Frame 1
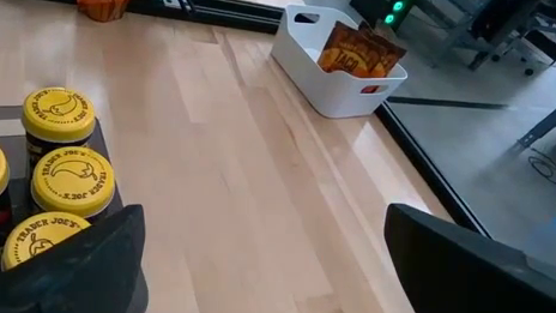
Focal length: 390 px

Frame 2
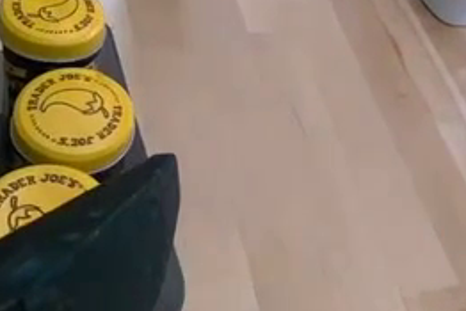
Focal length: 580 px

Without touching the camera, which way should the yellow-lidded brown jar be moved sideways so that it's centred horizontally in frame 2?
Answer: Right.
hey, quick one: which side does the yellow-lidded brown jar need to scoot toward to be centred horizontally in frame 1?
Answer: Right.
